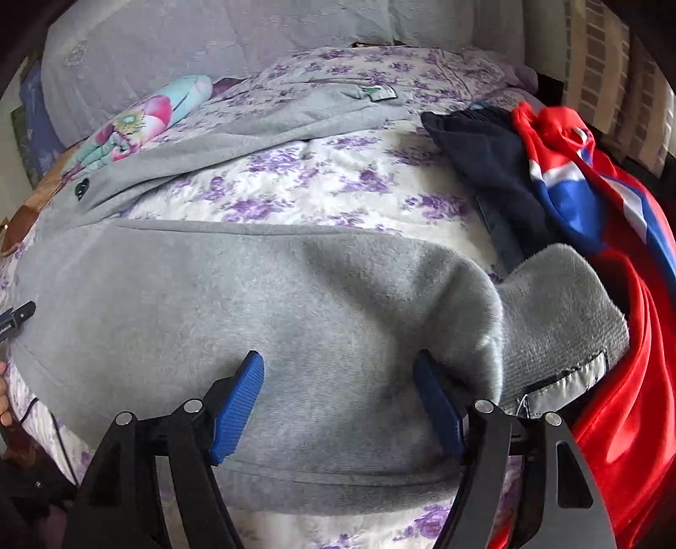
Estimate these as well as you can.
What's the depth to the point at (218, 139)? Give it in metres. 0.273 metres
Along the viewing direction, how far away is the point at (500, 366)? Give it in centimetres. 8.2 centimetres
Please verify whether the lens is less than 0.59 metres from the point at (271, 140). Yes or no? Yes
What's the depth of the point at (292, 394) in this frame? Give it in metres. 0.110 metres
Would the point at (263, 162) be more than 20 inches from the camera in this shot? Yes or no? No
